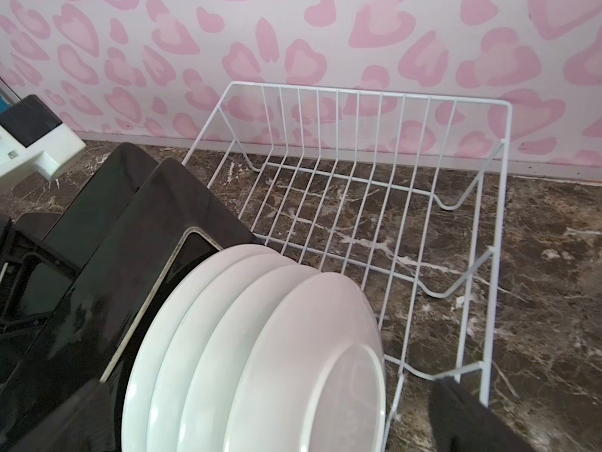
which one closer to camera, the point at (445, 39) or the white plates @ (259, 373)?
A. the white plates @ (259, 373) B. the point at (445, 39)
A.
Of the point at (219, 441) and the point at (92, 93), which is a longer way from the camera?
A. the point at (219, 441) B. the point at (92, 93)
B.
Depth of the point at (169, 71) from the viewer?
A. 18.8 inches B. 9.8 inches C. 36.1 inches
A.
